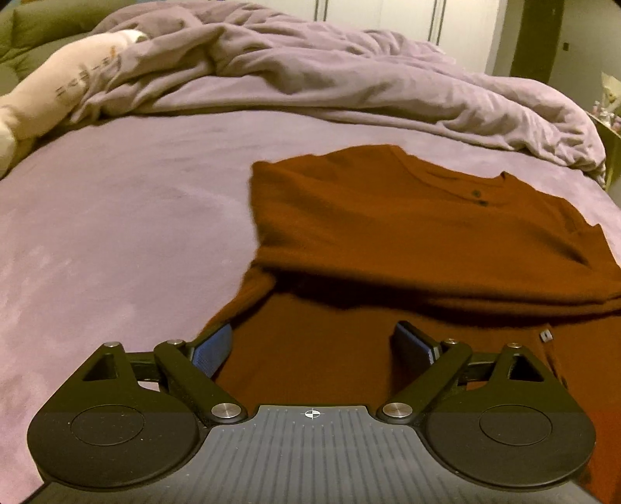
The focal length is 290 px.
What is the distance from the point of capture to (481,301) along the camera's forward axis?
0.533ft

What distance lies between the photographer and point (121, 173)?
303 millimetres

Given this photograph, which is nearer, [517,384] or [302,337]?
[517,384]

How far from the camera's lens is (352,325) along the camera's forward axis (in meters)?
0.165

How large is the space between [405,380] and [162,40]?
0.668 metres

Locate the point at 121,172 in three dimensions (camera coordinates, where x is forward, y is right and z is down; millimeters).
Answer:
(304, -244, -108)

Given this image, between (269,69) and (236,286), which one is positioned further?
(269,69)

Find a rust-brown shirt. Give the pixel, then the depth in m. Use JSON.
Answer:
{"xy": [408, 233], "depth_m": 0.229}

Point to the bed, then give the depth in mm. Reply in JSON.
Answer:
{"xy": [117, 233], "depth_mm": 226}

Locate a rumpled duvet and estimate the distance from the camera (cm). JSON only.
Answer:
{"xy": [349, 78], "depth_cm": 44.7}

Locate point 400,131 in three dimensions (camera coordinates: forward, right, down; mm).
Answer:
(447, 152, -213)

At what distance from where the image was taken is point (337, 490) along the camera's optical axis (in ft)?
0.127

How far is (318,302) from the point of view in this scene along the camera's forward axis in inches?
6.94

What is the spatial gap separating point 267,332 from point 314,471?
122 mm

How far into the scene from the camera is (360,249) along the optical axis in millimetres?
195

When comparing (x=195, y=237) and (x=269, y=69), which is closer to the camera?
(x=195, y=237)

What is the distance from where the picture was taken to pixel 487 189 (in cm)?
31.3

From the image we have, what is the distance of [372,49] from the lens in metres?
0.699

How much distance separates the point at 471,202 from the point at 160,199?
0.332m

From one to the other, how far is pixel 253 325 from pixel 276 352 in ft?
0.073
